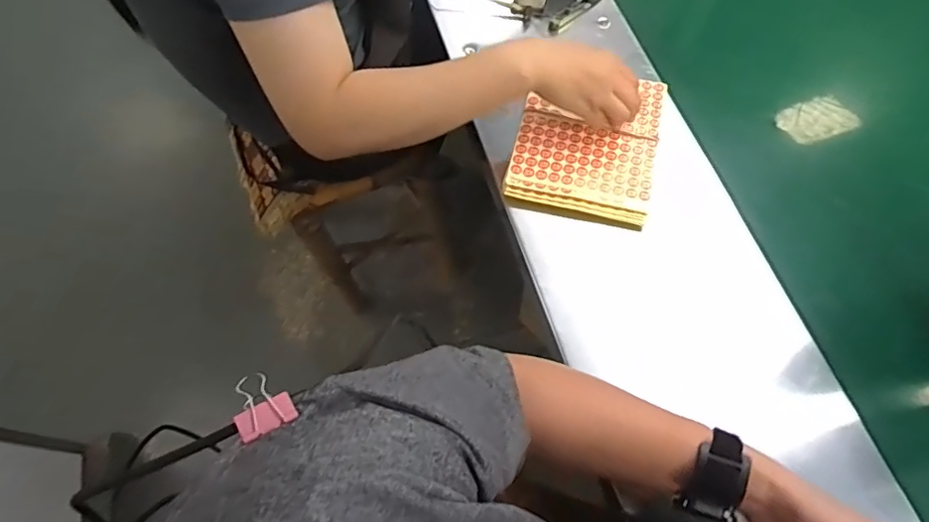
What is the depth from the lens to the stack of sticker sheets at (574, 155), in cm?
63.3
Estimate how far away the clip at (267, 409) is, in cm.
25.6
